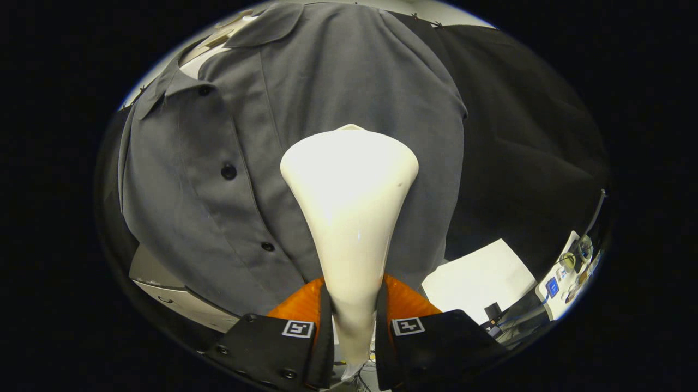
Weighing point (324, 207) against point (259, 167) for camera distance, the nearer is point (324, 207).
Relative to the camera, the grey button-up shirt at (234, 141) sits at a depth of 5 in.
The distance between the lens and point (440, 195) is 7 in.
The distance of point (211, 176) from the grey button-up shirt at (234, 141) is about 2 in.
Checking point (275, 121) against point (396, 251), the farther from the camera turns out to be point (396, 251).
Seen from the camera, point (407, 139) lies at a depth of 6 in.
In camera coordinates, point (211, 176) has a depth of 5 in.
